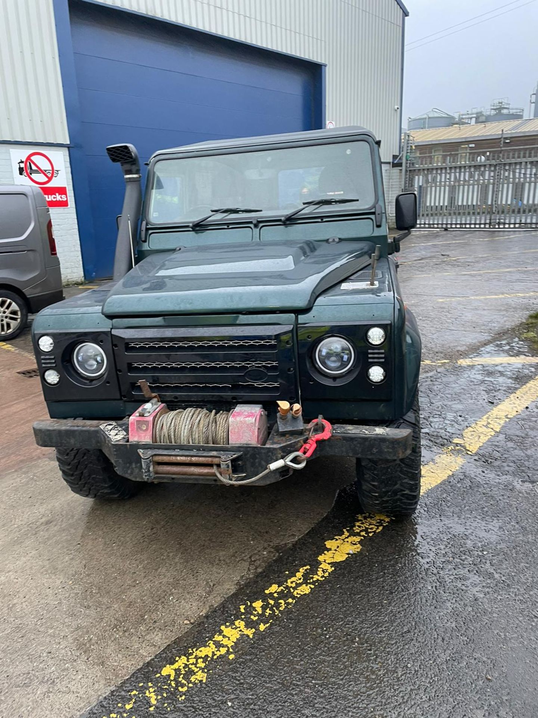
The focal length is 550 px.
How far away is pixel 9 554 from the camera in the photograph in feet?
9.57

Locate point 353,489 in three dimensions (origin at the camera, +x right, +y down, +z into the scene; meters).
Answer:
(0.51, 0.79, 3.36)

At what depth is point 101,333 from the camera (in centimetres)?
265

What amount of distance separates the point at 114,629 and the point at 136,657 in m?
0.20

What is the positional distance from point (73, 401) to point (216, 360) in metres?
0.83

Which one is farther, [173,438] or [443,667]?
[173,438]

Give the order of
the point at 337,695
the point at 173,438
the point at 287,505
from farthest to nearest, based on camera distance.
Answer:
the point at 287,505
the point at 173,438
the point at 337,695

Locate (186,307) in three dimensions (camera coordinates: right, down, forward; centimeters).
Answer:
(-38, -24, 255)

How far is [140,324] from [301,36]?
14.9 metres

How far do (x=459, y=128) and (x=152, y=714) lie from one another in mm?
38601

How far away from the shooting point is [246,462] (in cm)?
240

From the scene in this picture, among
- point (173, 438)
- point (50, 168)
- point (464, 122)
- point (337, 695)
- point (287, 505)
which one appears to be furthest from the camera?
point (464, 122)

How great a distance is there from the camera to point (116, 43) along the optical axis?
10.9m

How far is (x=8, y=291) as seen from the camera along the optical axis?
714cm

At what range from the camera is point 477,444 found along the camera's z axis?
388 centimetres

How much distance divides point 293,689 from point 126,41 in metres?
12.1

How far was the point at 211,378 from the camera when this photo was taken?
259 cm

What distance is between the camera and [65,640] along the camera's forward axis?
2309 mm

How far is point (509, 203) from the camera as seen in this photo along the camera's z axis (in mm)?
19156

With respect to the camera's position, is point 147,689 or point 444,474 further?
point 444,474

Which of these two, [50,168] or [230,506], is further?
[50,168]

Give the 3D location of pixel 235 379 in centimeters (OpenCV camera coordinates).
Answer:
(-15, 10, 256)

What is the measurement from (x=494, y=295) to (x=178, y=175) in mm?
6366
